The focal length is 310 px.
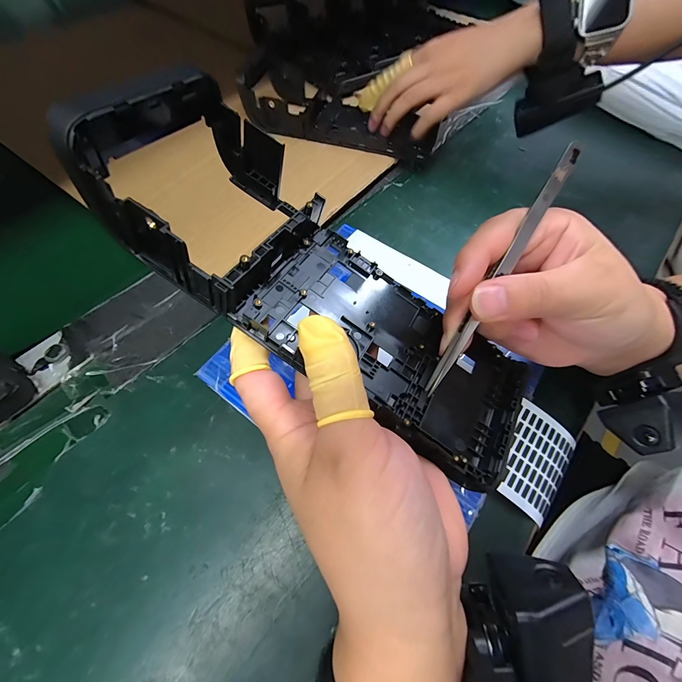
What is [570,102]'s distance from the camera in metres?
0.29

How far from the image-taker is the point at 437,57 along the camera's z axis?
0.29 m

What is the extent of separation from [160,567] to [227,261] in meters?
0.21

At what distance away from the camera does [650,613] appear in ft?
0.51

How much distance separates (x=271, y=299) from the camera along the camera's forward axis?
147 mm

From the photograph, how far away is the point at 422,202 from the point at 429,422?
0.866ft

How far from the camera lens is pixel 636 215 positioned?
34.0 cm

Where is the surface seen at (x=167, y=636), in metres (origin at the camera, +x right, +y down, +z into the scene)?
(-0.093, 0.158, 0.168)

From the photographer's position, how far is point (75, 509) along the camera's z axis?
193mm

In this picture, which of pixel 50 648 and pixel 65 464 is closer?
pixel 50 648

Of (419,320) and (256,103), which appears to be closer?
(419,320)

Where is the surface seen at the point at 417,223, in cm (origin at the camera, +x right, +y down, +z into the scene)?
(7.7, -11.8, 31.6)

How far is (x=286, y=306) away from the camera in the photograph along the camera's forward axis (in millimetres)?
148

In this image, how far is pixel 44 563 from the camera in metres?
0.18

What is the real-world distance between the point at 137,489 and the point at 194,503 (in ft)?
0.12

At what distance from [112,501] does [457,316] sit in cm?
23.1

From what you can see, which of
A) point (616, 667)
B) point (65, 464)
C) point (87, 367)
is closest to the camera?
point (616, 667)

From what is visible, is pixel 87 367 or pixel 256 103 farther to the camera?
pixel 256 103

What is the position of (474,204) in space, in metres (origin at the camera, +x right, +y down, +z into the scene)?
(0.141, -0.144, 0.333)

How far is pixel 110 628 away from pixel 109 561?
0.03 m

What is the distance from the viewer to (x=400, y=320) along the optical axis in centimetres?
16.6

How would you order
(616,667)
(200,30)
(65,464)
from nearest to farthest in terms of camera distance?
(616,667) < (65,464) < (200,30)

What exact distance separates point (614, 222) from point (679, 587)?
0.33m
